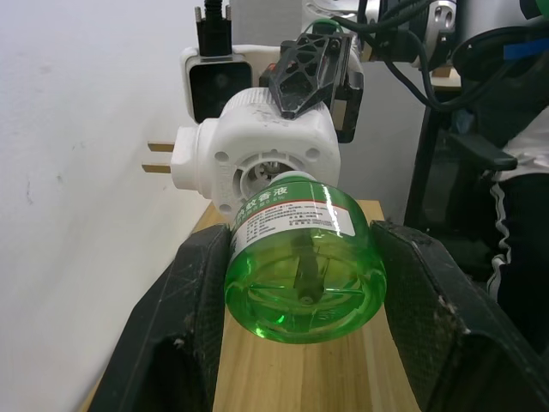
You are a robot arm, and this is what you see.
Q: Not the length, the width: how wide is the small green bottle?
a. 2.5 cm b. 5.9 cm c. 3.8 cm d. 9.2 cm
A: c.
